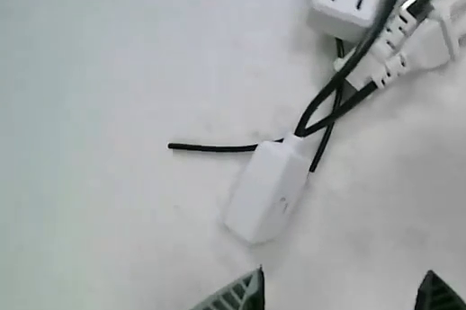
the white outlet socket grasp width (centimetres): 3.4
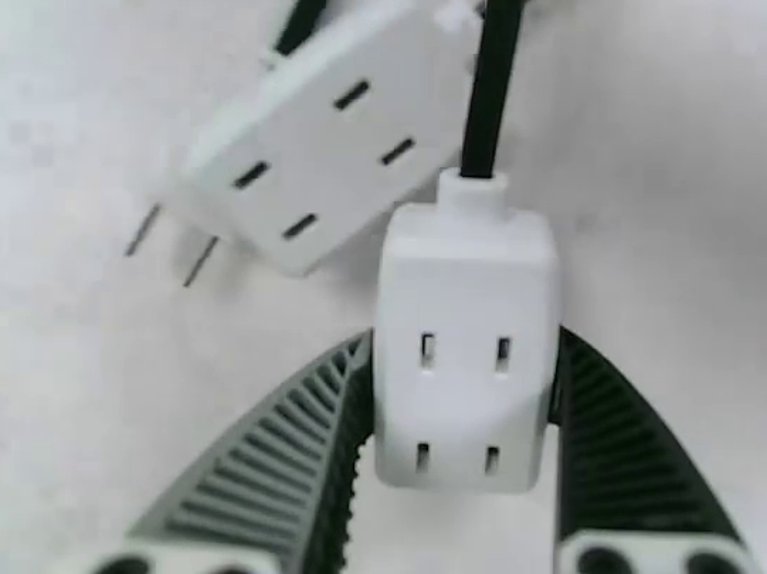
the white outlet block grasp width (centimetres): 3.1
